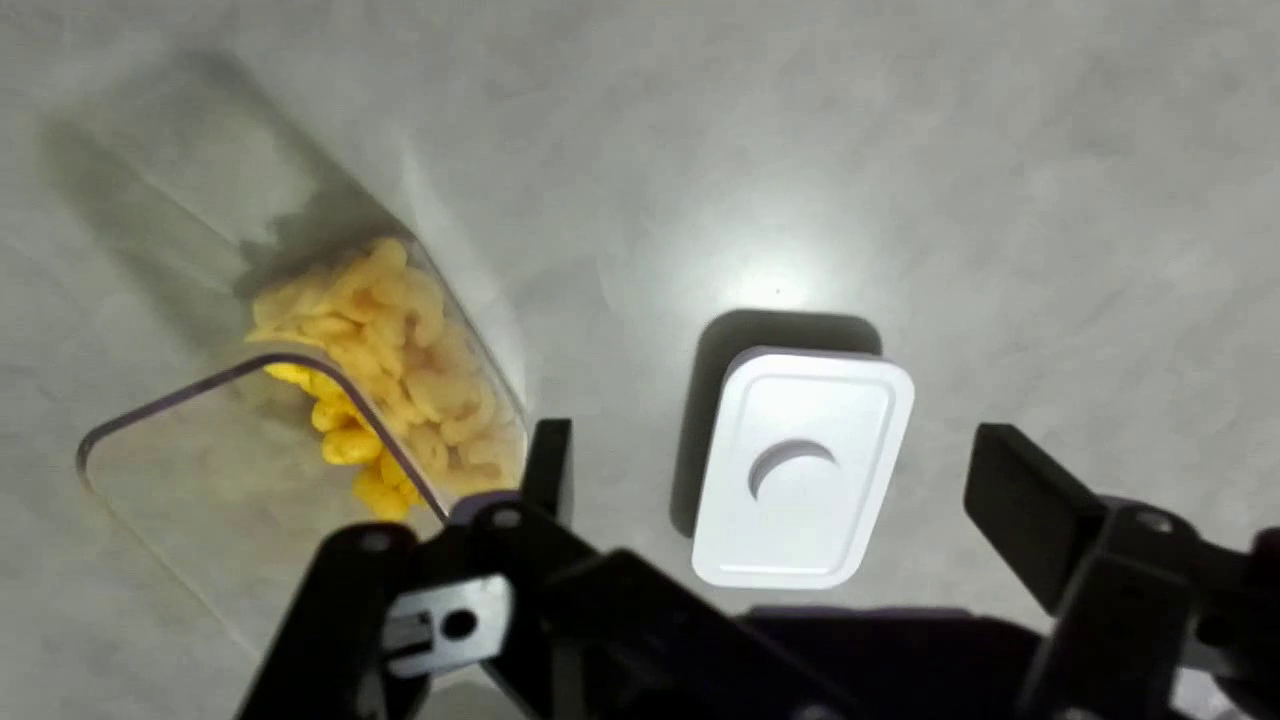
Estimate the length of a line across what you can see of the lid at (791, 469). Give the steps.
Real span ≈ 10.7 cm
Edges: (709, 454), (886, 487)
Span in pixels = √((886 - 709)² + (487 - 454)²) = 180 px
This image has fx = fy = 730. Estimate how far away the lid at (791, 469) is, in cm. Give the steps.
Depth = focal length × real span / span in pixels = 730 × 10.7 / 180 = 43.4 cm
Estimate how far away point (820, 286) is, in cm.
40.0
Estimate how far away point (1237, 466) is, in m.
0.480
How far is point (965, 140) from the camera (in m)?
0.370
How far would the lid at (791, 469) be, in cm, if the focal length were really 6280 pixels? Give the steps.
Depth = focal length × real span / span in pixels = 6280 × 10.7 / 180 = 373.3 cm
